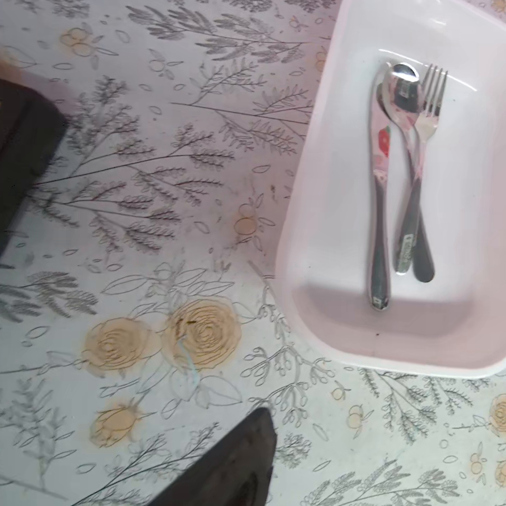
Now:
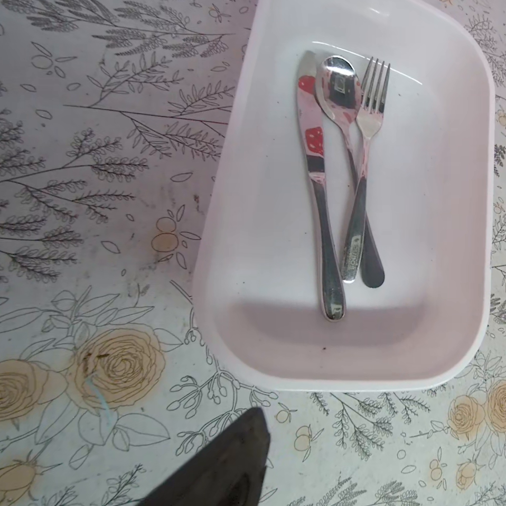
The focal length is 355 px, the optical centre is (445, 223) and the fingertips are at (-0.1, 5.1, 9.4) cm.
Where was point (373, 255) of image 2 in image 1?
[424, 251]
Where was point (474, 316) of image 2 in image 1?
out of view
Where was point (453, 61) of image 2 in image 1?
out of view
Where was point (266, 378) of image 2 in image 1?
[333, 351]
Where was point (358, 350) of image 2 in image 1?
[407, 338]
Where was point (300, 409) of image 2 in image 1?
[353, 389]
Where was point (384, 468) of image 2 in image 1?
[428, 455]
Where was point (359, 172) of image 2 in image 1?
[415, 172]
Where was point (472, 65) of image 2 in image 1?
out of view
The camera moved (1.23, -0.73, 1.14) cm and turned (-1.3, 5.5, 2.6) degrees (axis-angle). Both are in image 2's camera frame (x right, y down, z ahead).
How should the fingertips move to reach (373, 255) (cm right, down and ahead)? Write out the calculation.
Same point in image 1: (424, 251)
Lens distortion: small
With the camera's turn undone = (424, 251) rotated by (1.3, -5.5, -2.6) degrees = (391, 245)
Disparity in x = 391 − 373 = 18 px
Pixels from centre = 391 − 445 = -54 px
Depth = (focal length × move right − pixels from centre × move ahead) / disparity = (355 × 1.23 − (-54) × 1.14) / 18 = (436.65 − (-61.56)) / 18 = 498.21 / 18 = 27.7 cm
Right of the camera = (x − centre x) × depth / focal length = (373 − 445) × 27.7 / 355 = -5.6 cm
Down from the camera = (y − centre y) × depth / focal length = (255 − 223) × 27.7 / 355 = 2.5 cm
Offset = (right, down, depth) − fingertips = (-5.6, 2.5, 27.7) − (-0.1, 5.1, 9.4) = (-5.5, -2.6, 18.3) cm
Between the fingers? no
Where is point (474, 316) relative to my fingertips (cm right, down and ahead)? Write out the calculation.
Same point in image 1: out of view, so can't triangulate
Estimated depth ≈ 23.1 cm
Right of the camera ≈ 1.9 cm
Down from the camera ≈ 5.6 cm
Offset = (right, down, depth) − fingertips = (1.9, 5.6, 23.1) − (-0.1, 5.1, 9.4) = (2.0, 0.5, 13.7) cm
Between the fingers? no
